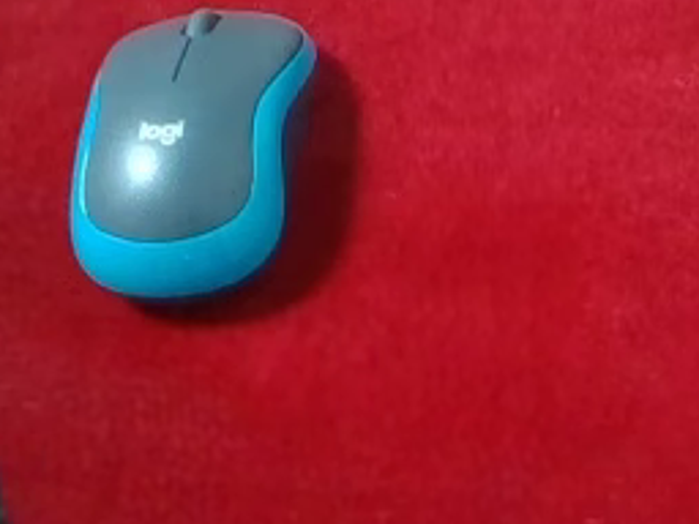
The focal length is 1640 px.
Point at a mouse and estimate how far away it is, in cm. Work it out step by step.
Location: (189, 129)
Endpoints: (79, 134), (288, 172)
Size in the image = sqrt((288 - 79)^2 + (172 - 134)^2) = 212 px
Actual size: about 5.5 cm
Depth = focal length * actual size / size in the image = 1640 * 5.5 / 212 = 42.5 cm
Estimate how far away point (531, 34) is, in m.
0.476
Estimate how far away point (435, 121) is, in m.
0.460
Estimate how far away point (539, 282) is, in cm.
42.3
